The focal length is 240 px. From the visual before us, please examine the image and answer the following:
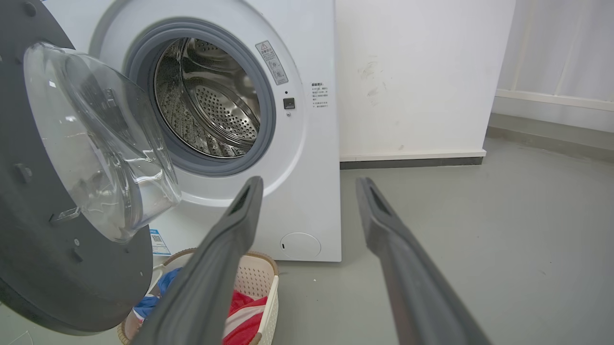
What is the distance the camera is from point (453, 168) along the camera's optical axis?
1.092m

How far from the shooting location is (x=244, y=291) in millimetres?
633

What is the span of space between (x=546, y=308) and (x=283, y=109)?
30.04 inches

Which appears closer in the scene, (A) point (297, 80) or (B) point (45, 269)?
(B) point (45, 269)

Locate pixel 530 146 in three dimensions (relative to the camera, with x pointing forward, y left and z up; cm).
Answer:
(119.4, -118.3, 12.4)

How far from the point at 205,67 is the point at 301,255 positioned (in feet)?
2.380

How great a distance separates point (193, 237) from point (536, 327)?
0.879m

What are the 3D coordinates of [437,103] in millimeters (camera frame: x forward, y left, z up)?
(986, -559, 283)

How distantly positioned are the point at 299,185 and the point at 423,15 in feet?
2.615

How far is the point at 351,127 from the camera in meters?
1.090

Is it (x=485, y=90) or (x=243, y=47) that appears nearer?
(x=243, y=47)

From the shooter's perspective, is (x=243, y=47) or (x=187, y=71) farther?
(x=187, y=71)

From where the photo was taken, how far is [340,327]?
55.2 cm

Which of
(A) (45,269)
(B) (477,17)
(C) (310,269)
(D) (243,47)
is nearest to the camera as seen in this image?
(A) (45,269)

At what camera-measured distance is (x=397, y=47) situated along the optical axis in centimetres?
90.5

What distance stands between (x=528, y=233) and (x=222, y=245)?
3.244ft

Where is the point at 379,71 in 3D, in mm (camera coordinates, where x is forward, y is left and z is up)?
(957, -303, 403)

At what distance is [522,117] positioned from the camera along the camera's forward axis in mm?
1368

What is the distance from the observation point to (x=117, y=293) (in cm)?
24.6

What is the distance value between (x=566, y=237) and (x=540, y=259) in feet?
0.522

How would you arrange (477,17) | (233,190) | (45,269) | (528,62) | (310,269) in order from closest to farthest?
(45,269) < (233,190) < (310,269) < (477,17) < (528,62)

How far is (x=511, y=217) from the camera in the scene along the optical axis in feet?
2.590

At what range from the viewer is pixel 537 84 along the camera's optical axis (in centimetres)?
126.9
